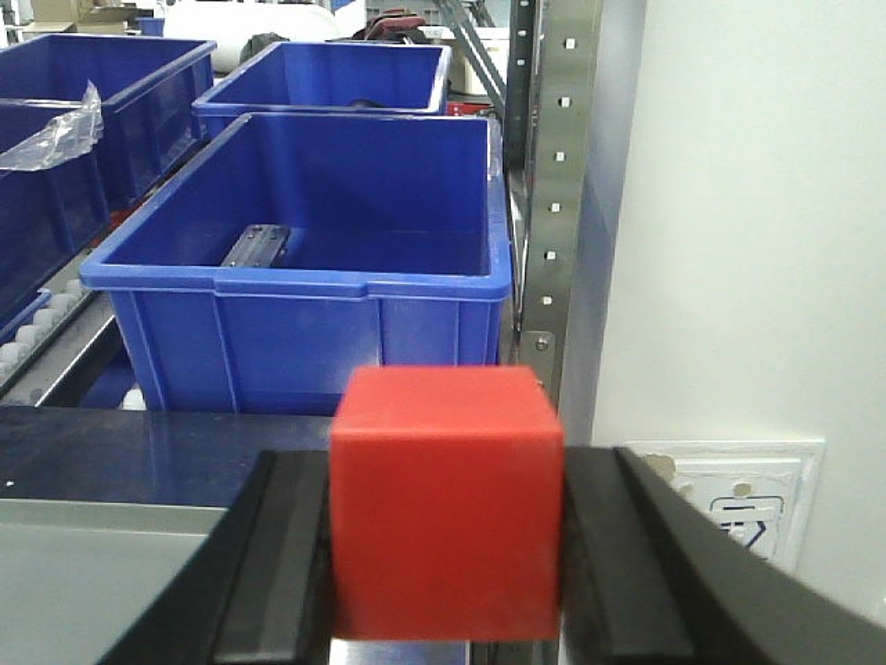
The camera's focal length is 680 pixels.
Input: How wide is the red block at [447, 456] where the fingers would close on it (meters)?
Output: 0.034 meters.
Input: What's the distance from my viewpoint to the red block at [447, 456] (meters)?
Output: 0.097 meters.
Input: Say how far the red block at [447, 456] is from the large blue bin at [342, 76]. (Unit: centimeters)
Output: 129.3 centimeters.
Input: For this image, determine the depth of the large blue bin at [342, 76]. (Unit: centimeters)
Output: 129.0 centimeters.
